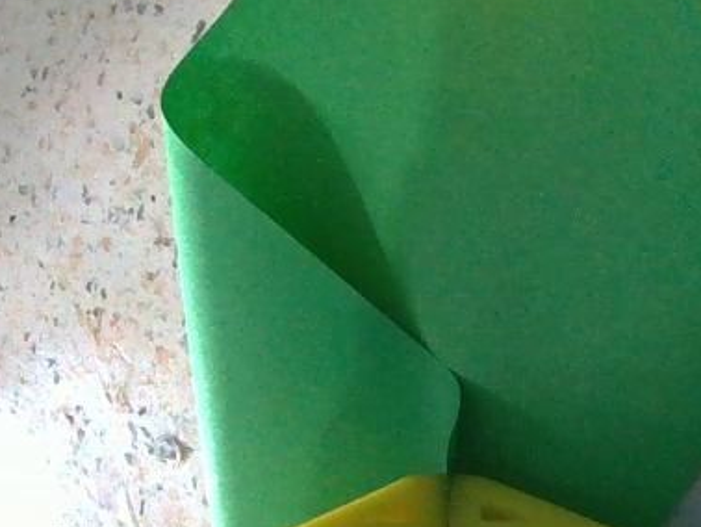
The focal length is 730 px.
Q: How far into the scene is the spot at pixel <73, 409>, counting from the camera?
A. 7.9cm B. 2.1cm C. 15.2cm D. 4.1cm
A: C
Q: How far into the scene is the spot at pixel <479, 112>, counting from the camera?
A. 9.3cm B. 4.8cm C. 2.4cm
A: A
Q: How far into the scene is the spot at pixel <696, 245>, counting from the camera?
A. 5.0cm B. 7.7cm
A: B
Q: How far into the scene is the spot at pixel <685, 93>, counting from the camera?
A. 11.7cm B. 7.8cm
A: B
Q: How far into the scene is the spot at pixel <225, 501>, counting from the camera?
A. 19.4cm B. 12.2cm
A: B
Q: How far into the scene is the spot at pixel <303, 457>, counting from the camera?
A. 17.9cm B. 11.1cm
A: B
